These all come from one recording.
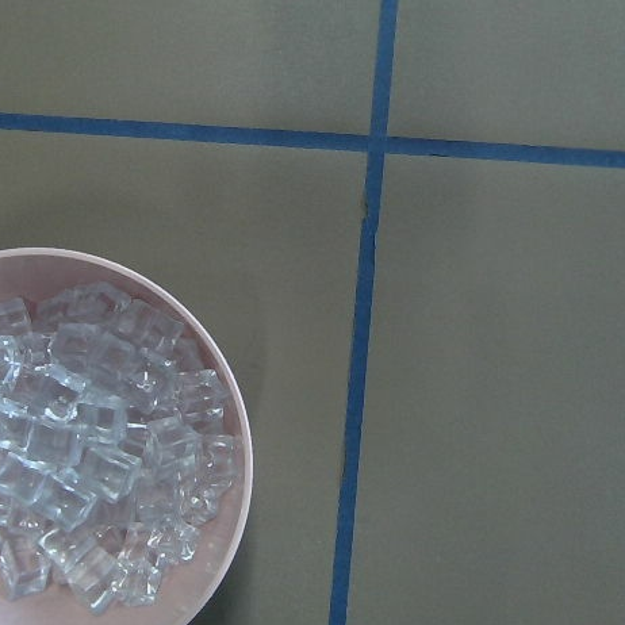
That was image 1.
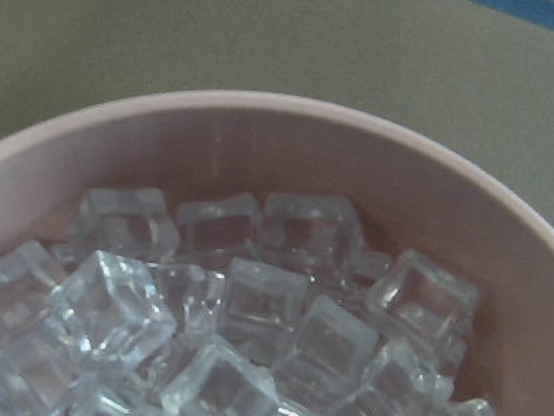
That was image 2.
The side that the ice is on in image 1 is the left.
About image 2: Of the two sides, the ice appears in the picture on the left.
